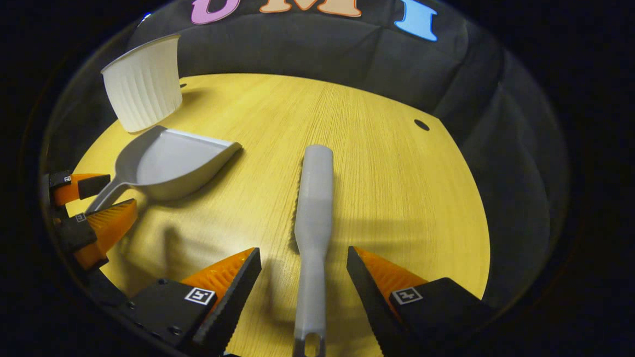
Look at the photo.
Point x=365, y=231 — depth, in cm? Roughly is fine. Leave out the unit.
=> 20
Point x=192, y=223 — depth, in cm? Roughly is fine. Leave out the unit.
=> 17
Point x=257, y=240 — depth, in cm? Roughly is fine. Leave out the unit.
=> 18
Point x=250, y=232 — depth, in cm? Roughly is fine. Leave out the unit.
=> 18
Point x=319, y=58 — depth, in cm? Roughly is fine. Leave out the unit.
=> 44
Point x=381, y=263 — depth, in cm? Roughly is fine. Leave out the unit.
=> 11
